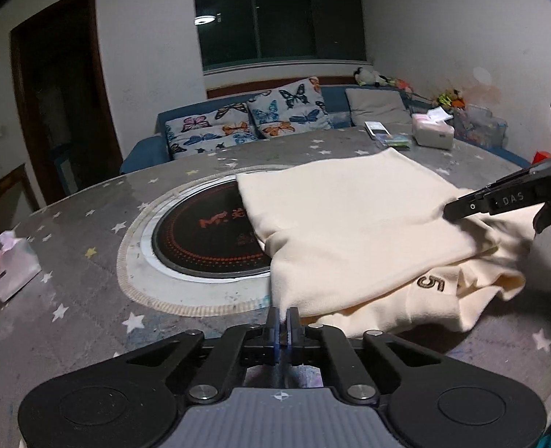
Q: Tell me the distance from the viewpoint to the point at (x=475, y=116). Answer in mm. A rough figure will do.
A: 1587 mm.
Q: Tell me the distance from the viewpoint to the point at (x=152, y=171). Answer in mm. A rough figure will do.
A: 557 mm.
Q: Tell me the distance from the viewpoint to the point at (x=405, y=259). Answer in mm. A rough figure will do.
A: 195 mm.
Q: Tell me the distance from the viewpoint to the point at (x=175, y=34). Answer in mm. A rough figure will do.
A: 1646 mm.
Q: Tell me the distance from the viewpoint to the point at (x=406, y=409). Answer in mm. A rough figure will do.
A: 44 mm.
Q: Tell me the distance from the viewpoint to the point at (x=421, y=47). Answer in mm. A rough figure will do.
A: 2049 mm.
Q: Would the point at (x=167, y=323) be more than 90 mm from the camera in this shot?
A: Yes.
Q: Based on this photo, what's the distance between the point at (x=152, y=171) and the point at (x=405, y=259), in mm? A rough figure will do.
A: approx 546 mm
